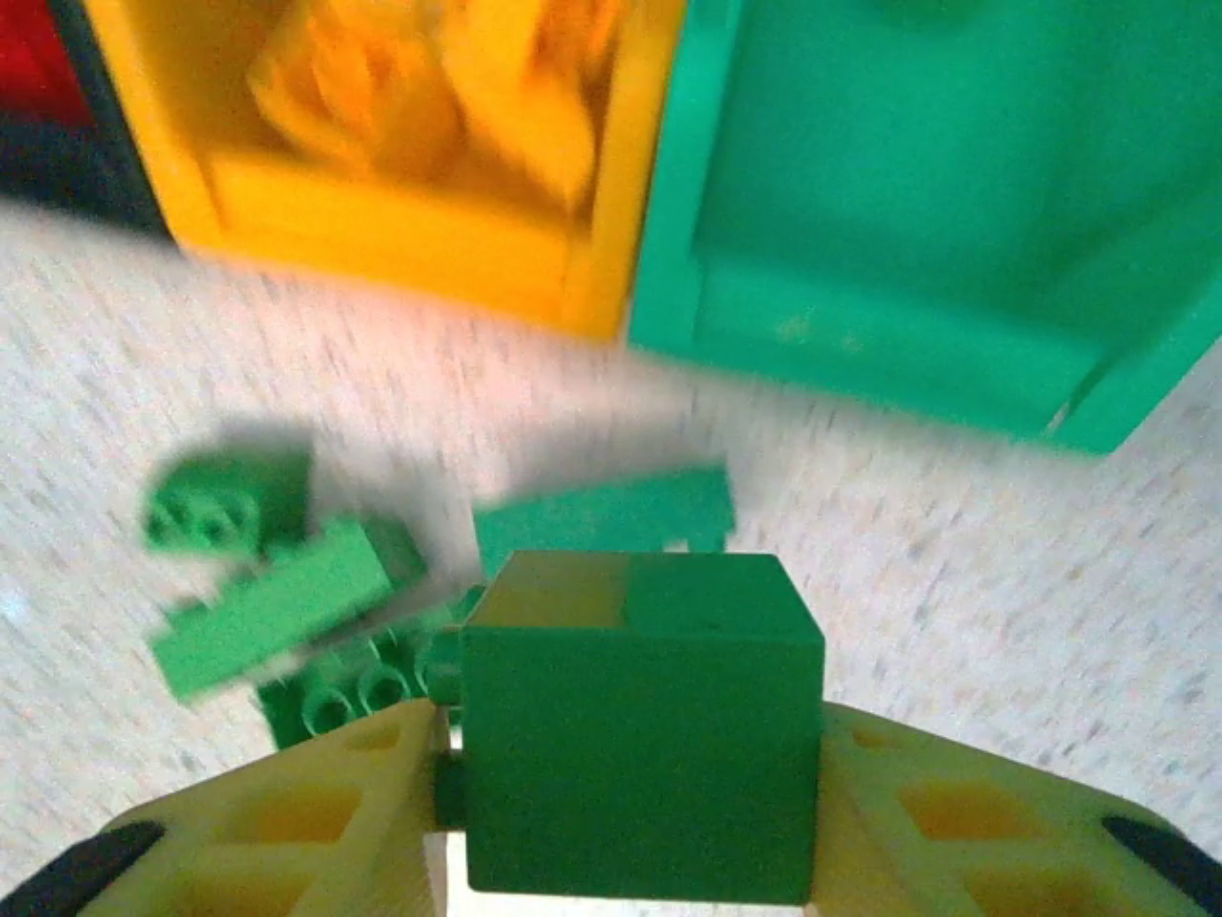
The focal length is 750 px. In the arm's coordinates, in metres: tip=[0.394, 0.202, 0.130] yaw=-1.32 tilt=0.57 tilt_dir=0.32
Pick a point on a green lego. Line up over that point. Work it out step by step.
Green lego: pixel (642, 688)
Going straight down, the gripper lands at: (624, 743)
Error right in the picture: about 0.003 m
Error up in the picture: about 0.009 m
Picture right, in the arm's axes = (cos(yaw), sin(yaw)) = (cos(-1.32), sin(-1.32)) = (0.248, -0.969)
Picture up, in the arm's axes = (-sin(yaw), cos(yaw)) = (0.969, 0.248)
Move = error right * picture right + error up * picture up = 0.003 * (0.248, -0.969) + 0.009 * (0.969, 0.248) = (0.009, -0.001) m
New position = tip + move = (0.394, 0.202) + (0.009, -0.001) = (0.403, 0.201) m
Length of the move = sqrt(0.009^2 + (-0.001)^2) = 0.009 m
Lined up already (within 0.02 m)? 0.009 < 0.02, so yes
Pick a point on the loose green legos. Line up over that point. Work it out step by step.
Loose green legos: pixel (268, 621)
Going straight down, the gripper lands at: (624, 743)
Error right in the picture: about -0.092 m
Error up in the picture: about 0.007 m
Picture right, in the arm's axes = (cos(yaw), sin(yaw)) = (cos(-1.32), sin(-1.32)) = (0.248, -0.969)
Picture up, in the arm's axes = (-sin(yaw), cos(yaw)) = (0.969, 0.248)
Move = error right * picture right + error up * picture up = -0.092 * (0.248, -0.969) + 0.007 * (0.969, 0.248) = (-0.016, 0.091) m
New position = tip + move = (0.394, 0.202) + (-0.016, 0.091) = (0.378, 0.293) m
Length of the move = sqrt((-0.016)^2 + 0.091^2) = 0.092 m
Lined up already (within 0.02 m)? 0.092 >= 0.02, so no
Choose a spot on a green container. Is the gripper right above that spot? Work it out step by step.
Green container: pixel (936, 191)
Going straight down, the gripper lands at: (624, 743)
Error right in the picture: about 0.087 m
Error up in the picture: about 0.124 m
Picture right, in the arm's axes = (cos(yaw), sin(yaw)) = (cos(-1.32), sin(-1.32)) = (0.248, -0.969)
Picture up, in the arm's axes = (-sin(yaw), cos(yaw)) = (0.969, 0.248)
Move = error right * picture right + error up * picture up = 0.087 * (0.248, -0.969) + 0.124 * (0.969, 0.248) = (0.142, -0.054) m
New position = tip + move = (0.394, 0.202) + (0.142, -0.054) = (0.536, 0.148) m
Length of the move = sqrt(0.142^2 + (-0.054)^2) = 0.152 m
Lined up (within 0.02 m)? 0.152 >= 0.02, so no
